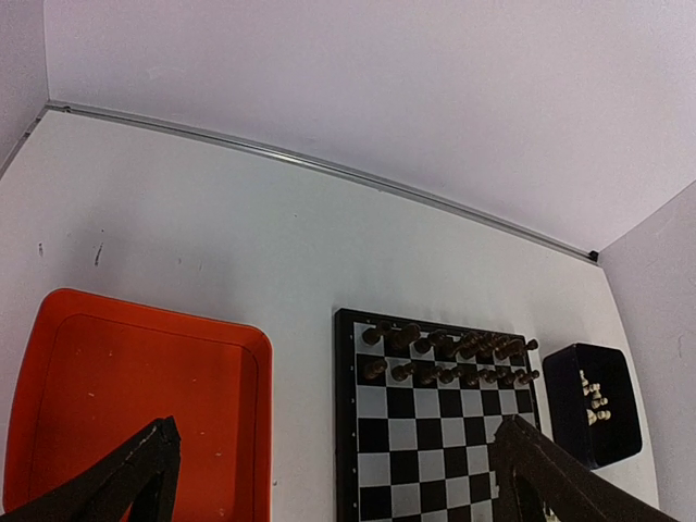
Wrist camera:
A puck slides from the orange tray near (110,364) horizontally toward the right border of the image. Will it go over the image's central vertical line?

yes

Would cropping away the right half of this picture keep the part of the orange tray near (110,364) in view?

yes

